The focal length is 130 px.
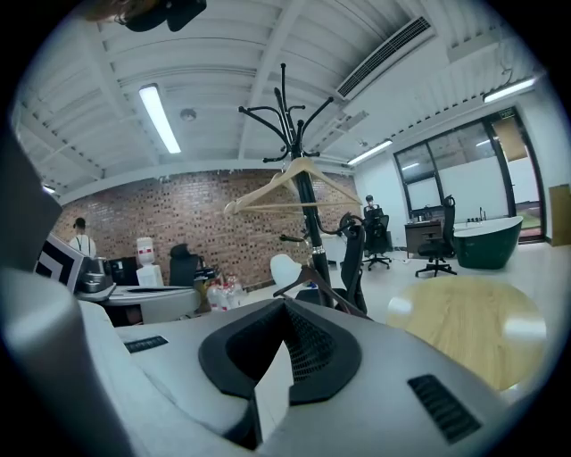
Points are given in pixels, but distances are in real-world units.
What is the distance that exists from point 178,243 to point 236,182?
5.665 ft

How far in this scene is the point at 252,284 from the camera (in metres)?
2.70

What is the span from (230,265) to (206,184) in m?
1.76

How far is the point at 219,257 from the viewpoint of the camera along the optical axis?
8.237 feet

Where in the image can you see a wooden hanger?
(291, 184)

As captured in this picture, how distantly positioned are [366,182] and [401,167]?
1.30 metres

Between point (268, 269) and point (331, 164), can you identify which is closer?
point (268, 269)

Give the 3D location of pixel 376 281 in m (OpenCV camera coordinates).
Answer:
(1.712, 1.049, 2.140)

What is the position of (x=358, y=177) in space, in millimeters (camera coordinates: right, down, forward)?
(2775, -1809, 4564)

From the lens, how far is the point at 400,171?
3.39 m

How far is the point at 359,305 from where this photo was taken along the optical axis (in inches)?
34.49

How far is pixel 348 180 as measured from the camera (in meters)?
4.49

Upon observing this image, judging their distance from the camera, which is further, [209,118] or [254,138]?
[254,138]

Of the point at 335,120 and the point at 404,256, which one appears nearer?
the point at 335,120

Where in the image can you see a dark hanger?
[311, 278]

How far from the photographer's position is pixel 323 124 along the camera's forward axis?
2.34 m

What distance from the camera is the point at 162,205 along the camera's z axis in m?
2.15

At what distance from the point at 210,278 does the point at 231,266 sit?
2.135ft

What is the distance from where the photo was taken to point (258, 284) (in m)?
2.75
